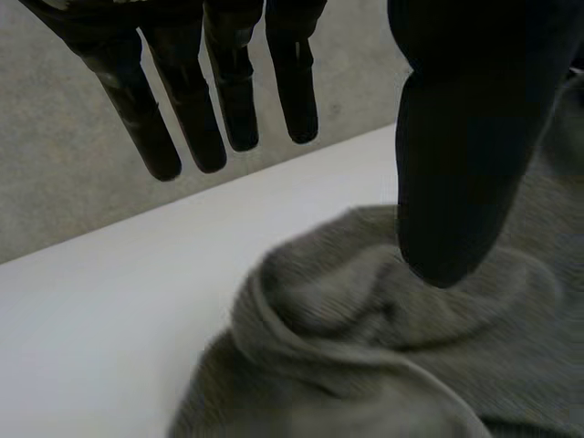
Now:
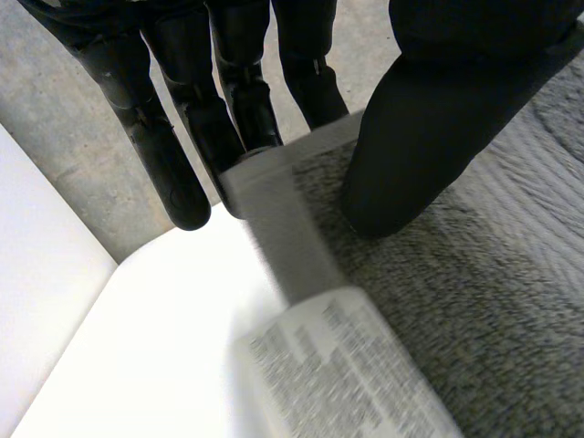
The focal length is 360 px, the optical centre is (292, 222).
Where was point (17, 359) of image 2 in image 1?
out of view
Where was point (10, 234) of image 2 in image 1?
out of view
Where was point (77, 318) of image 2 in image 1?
out of view
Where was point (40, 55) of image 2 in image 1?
out of view
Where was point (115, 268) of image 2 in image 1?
out of view
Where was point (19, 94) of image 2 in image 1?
out of view
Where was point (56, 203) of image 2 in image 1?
out of view
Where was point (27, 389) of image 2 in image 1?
out of view
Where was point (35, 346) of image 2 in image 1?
out of view
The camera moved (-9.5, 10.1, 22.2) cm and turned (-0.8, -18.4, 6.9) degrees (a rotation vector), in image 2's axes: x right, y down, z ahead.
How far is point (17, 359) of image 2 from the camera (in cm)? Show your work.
Same point in image 1: out of view, so can't triangulate
Depth by eye ≈ 29.5 cm
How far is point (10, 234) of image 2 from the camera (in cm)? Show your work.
Same point in image 1: out of view, so can't triangulate
Depth by eye ≈ 35.9 cm
